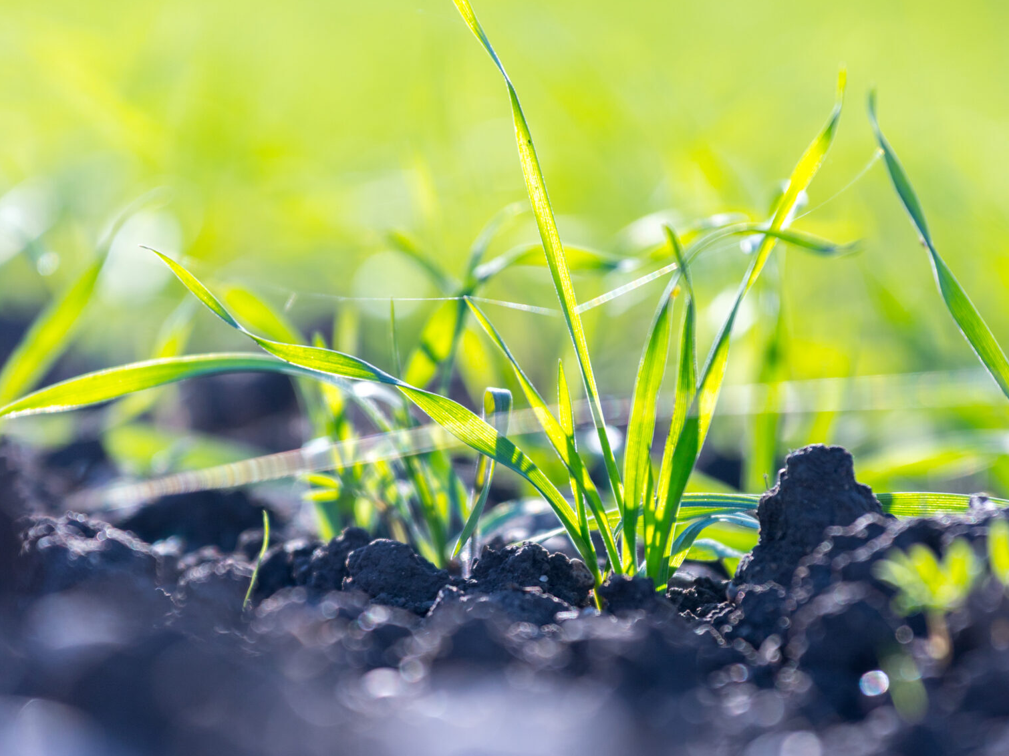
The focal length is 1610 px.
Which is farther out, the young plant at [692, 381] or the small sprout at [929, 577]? The young plant.
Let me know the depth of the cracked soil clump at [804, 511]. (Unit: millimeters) About 320 mm.
